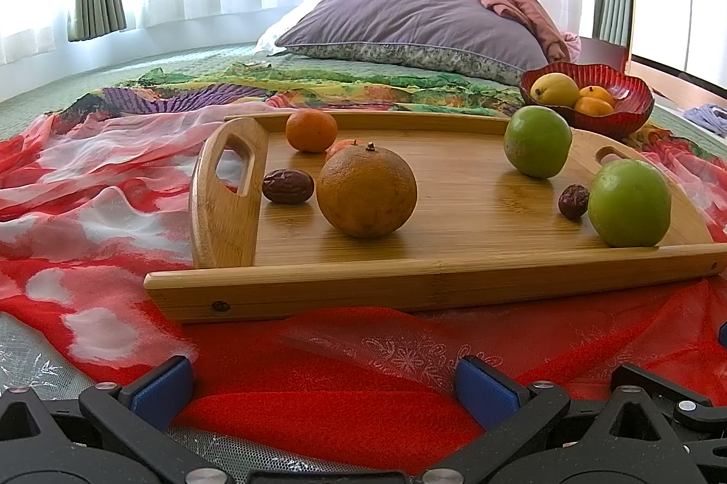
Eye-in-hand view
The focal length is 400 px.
**After a vertical flip (top swapped with bottom), which half of the image would the part of the wooden tray @ (486, 234) be in, right or left?
A: right B: left**
A

**If a curtain were drawn across the photo starting from the right edge, would the wooden tray @ (486, 234) be hidden before the centre is?
A: yes B: no**
A

